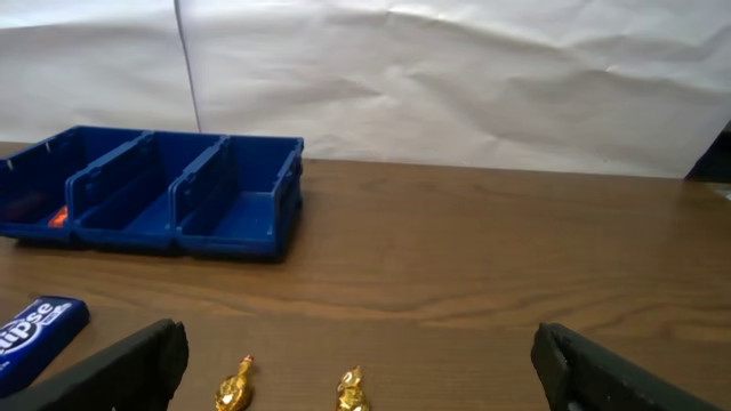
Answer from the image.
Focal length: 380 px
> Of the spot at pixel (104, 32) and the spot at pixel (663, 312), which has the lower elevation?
The spot at pixel (663, 312).
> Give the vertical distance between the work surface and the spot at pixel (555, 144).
4.9 cm.
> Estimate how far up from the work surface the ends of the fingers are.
17.0 cm.
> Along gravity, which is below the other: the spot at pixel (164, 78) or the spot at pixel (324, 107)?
The spot at pixel (324, 107).
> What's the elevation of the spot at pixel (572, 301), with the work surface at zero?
0.0 cm.
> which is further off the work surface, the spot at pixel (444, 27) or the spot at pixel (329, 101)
The spot at pixel (444, 27).
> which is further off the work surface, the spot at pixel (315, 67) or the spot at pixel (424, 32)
The spot at pixel (424, 32).
